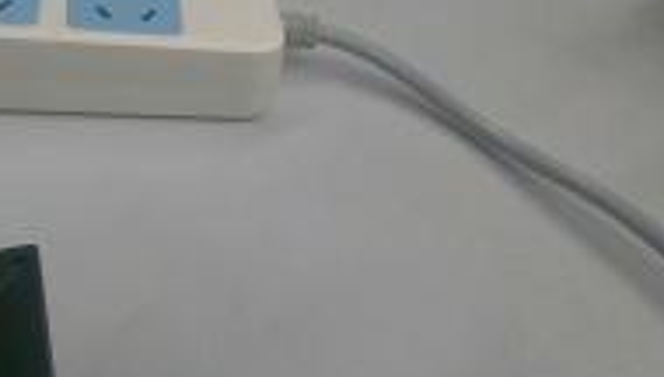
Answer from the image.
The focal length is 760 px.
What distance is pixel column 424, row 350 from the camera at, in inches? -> 7.9 in
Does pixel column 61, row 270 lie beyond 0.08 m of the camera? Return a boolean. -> true
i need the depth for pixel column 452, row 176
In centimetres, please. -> 25.7 cm
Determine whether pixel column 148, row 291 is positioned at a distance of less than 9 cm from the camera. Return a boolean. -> false
